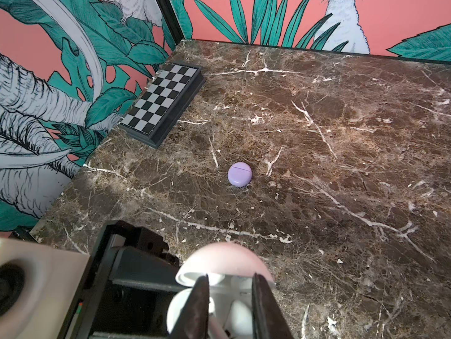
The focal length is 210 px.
With respect to the gripper's fingertips, which is closer: the closed round lilac case seen at (239, 174) or the white earbud seen at (241, 315)?
A. the white earbud
B. the closed round lilac case

A

Where is the pale stem seen at (218, 328) vertically in the frame compared to the closed round lilac case seen at (239, 174), up or down?
A. up
B. down

B

If the pale stem seen at (218, 328) is the reference, is the closed round lilac case seen at (239, 174) closer to the camera or farther away?
A. farther
B. closer

A

